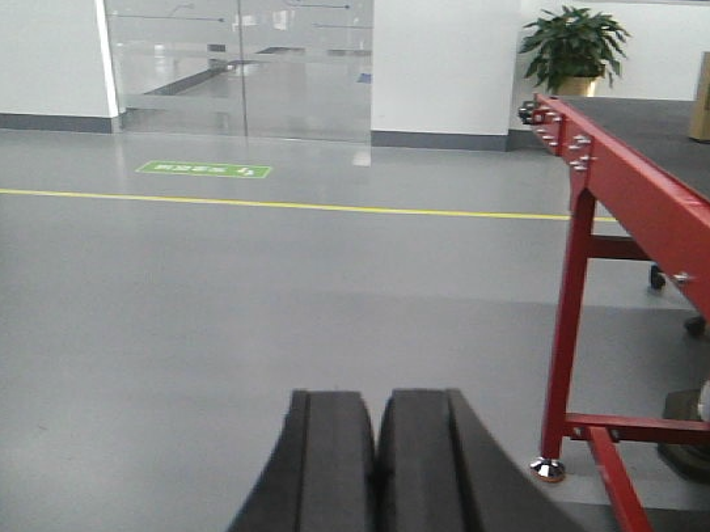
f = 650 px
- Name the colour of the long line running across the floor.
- The line across the floor is yellow.
- Looking at this photo, what's the depth of point <651, 203>?
- About 3.0ft.
- Report the depth value at the red-framed table seen at <649, 193>.
- About 3.1ft.
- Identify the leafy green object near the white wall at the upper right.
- A potted plant
- Is point <528, 357> less than 3ft away from where the picture was taken?
- No.
- how far away is point <387, 379> from the camera in this shot
- About 5.9ft.
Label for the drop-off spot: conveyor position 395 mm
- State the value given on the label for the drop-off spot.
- The label gives a value of 395 mm.
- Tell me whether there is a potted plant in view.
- Yes, there is.
